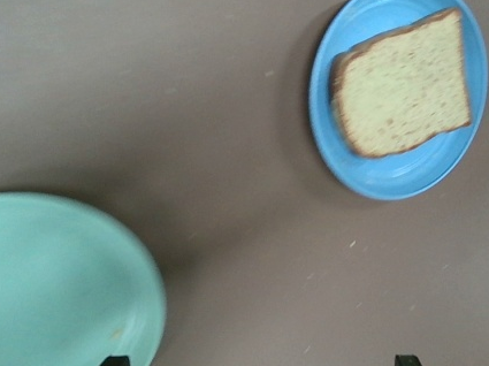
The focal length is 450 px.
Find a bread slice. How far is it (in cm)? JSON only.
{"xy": [399, 90], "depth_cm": 41.1}
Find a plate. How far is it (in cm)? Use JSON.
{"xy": [392, 4], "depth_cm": 40.0}
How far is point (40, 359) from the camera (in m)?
0.342
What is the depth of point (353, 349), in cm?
49.1
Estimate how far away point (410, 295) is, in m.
0.509
